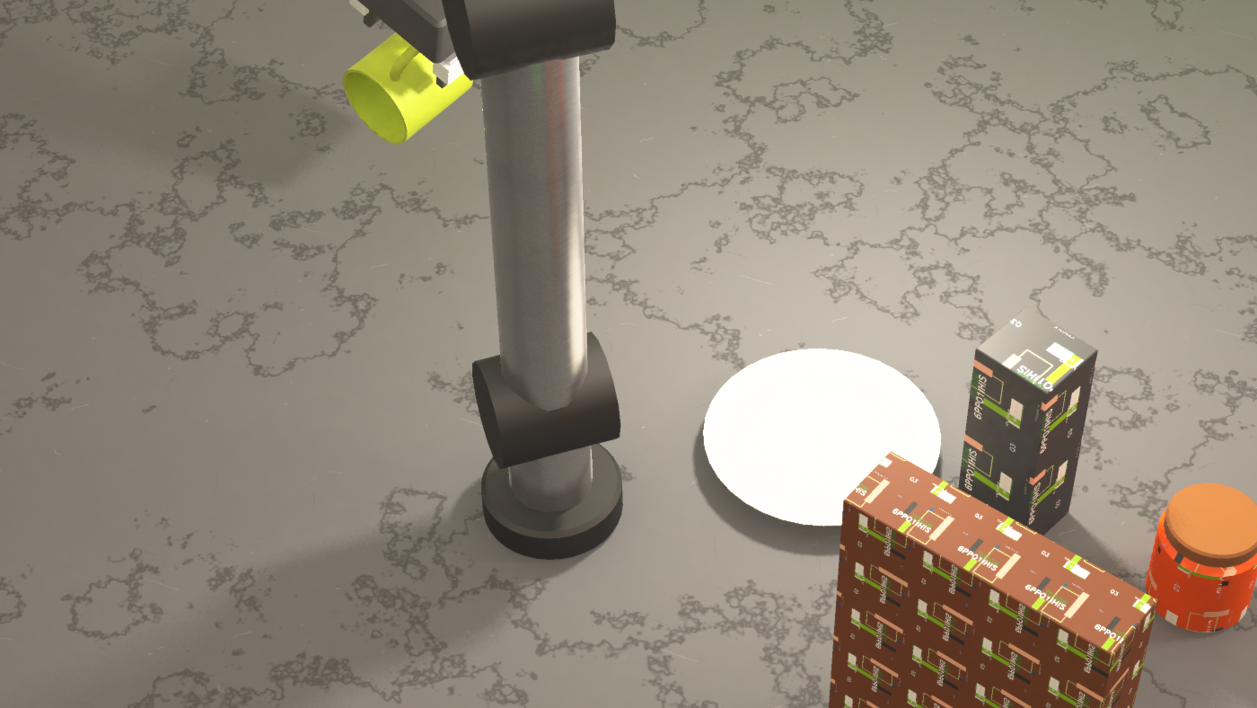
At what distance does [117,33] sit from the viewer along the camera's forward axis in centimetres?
237.8

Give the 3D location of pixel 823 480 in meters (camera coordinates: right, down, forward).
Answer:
(0.163, 0.105, 1.939)

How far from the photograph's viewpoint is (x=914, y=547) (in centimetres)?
155.4

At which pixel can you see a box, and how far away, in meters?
(1027,420), 1.780 meters

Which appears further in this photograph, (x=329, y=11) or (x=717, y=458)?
(x=329, y=11)

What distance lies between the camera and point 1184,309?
207.3 centimetres

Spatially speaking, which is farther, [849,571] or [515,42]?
[849,571]

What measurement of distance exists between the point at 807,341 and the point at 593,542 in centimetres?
29.8

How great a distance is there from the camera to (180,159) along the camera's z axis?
2.24 metres

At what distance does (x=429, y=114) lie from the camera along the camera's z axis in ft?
6.89

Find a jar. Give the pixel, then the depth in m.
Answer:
(1205, 558), 1.763 m

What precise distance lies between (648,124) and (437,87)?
0.843 ft

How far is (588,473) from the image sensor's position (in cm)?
188.0

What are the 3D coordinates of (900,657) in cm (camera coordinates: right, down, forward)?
(19.2, 21.4, 164.4)

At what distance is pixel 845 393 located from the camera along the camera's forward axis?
2002mm

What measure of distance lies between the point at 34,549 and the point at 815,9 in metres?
0.97

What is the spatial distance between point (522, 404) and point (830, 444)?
0.31m

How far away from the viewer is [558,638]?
72.34 inches

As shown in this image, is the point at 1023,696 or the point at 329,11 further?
the point at 329,11
